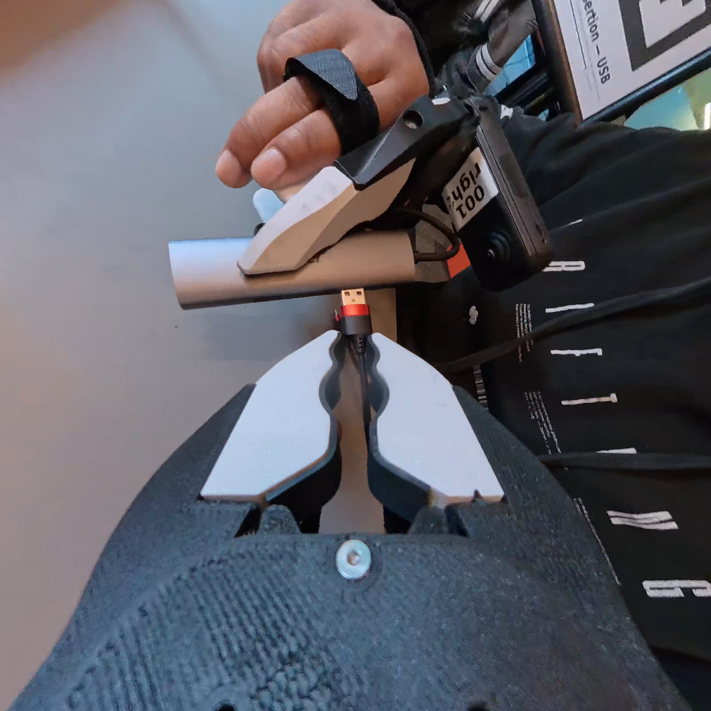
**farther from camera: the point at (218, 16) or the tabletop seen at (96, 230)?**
the point at (218, 16)

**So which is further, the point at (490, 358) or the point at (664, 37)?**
the point at (664, 37)

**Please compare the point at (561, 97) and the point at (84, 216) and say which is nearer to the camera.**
the point at (84, 216)

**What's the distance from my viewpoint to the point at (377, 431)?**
79 mm

